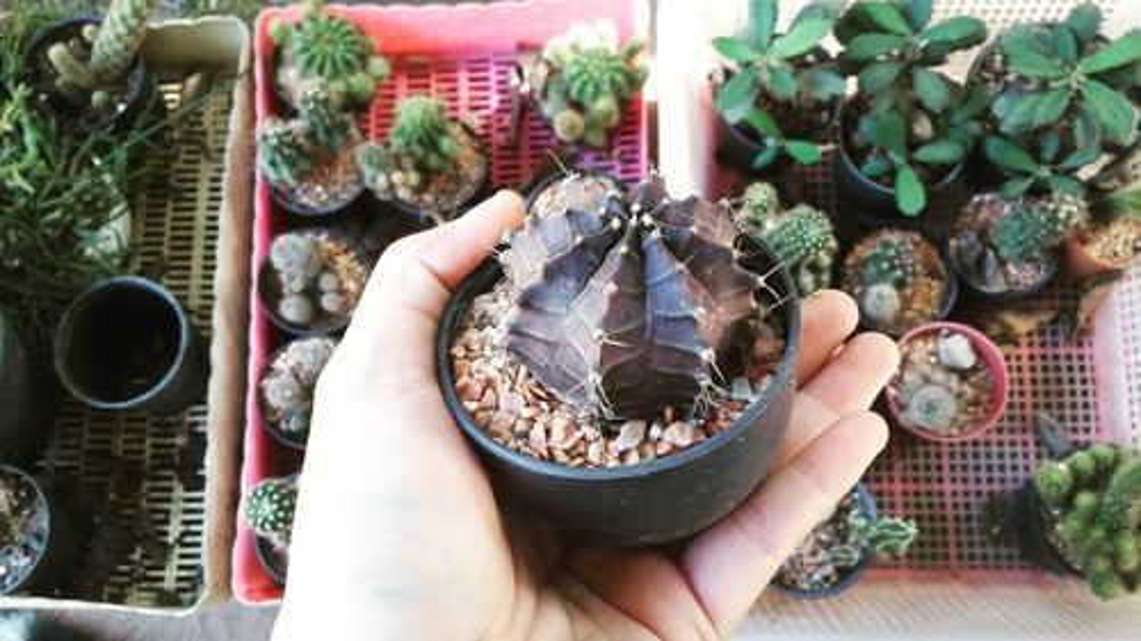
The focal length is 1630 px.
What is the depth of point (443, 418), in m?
0.42
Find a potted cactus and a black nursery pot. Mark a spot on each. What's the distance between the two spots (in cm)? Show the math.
Potted cactus: at (624, 363), depth ≈ 38.1 cm
Black nursery pot: at (642, 484), depth ≈ 39.1 cm
Difference across the image ≈ 3.0 cm
Depth difference = 39.1 - 38.1 = 1.0 cm
Distance = sqrt(difference across the image^2 + depth difference^2) = sqrt(3.0^2 + 1.0^2) = 3.2 cm
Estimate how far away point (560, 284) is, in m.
0.38
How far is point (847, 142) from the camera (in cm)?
58.0
